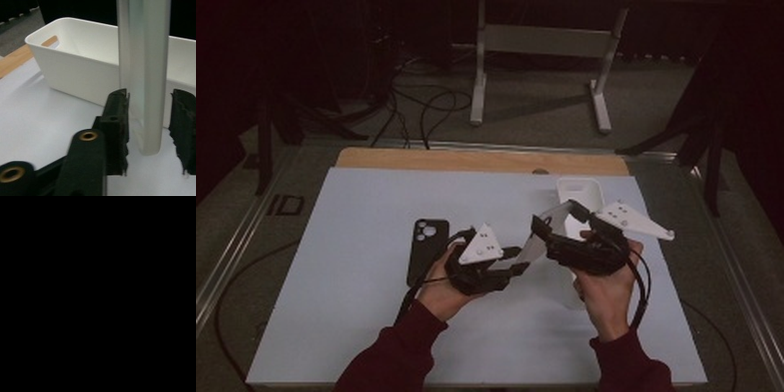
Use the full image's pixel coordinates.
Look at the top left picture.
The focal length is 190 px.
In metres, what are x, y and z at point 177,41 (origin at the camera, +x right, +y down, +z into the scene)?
(0.113, -0.081, 0.263)

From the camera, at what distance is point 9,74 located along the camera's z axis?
16.55 inches

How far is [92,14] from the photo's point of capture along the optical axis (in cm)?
117.5

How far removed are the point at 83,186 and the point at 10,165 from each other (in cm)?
2.8

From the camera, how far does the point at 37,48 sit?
29.7cm

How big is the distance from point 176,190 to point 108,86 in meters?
0.154

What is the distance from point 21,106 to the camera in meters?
0.347

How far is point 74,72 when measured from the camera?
0.948 ft

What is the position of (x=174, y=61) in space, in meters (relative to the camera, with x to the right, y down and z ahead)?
(0.116, -0.056, 0.282)

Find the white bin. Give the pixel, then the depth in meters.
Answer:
(93,78), 0.275 meters

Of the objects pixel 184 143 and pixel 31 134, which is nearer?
pixel 184 143

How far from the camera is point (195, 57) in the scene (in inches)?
10.24

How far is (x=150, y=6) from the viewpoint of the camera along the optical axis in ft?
0.210

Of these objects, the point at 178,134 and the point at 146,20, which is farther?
the point at 178,134

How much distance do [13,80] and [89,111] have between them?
0.593ft

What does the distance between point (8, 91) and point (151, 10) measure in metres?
0.362

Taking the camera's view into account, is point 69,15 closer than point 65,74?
No

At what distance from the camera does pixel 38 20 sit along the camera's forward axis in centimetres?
228.3
